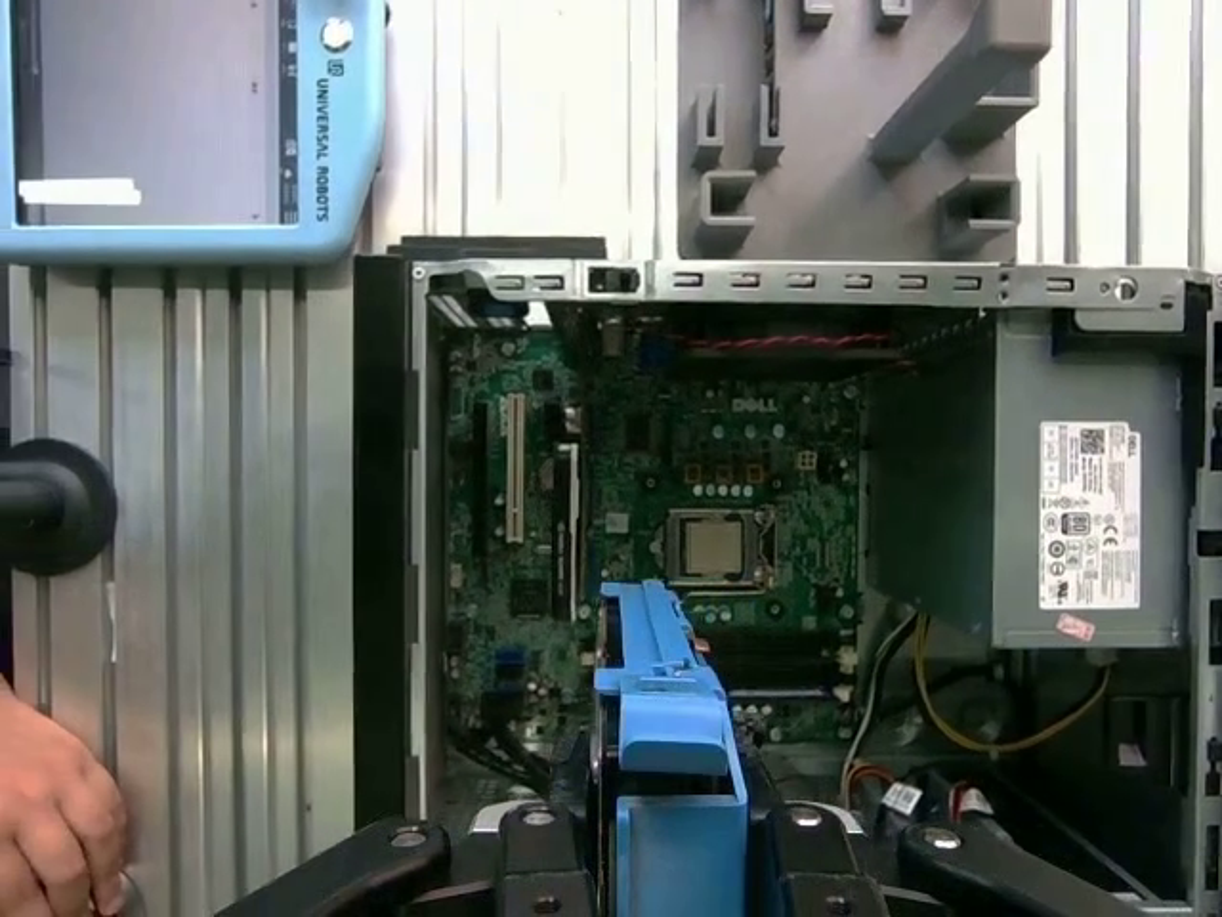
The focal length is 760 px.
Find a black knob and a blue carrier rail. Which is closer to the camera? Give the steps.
Black knob: pixel (48, 507), depth ≈ 43.9 cm
Blue carrier rail: pixel (671, 765), depth ≈ 13.0 cm
Comparison: 13.0 < 43.9
Closer to the camera: blue carrier rail
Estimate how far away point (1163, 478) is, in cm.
30.9
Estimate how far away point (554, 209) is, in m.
0.458
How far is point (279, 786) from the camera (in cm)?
46.6
